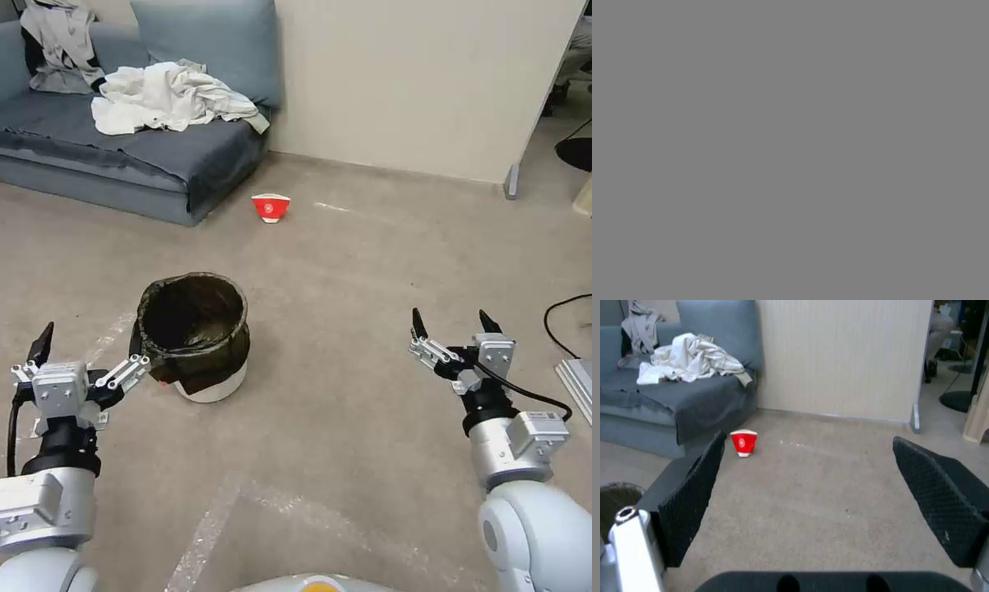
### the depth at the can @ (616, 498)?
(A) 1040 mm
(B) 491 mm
B

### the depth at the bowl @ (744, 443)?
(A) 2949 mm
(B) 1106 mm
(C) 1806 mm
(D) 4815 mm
B

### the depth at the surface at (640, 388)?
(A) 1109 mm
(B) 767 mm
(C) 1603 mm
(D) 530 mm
A

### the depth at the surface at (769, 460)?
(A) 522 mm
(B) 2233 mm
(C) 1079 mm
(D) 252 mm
C

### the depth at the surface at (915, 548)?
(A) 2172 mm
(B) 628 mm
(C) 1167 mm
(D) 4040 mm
B

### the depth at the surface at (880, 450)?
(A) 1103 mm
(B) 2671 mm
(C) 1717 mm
A

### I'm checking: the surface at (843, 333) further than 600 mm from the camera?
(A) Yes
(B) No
A

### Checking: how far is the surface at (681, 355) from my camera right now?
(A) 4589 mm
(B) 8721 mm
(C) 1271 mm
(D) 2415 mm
C

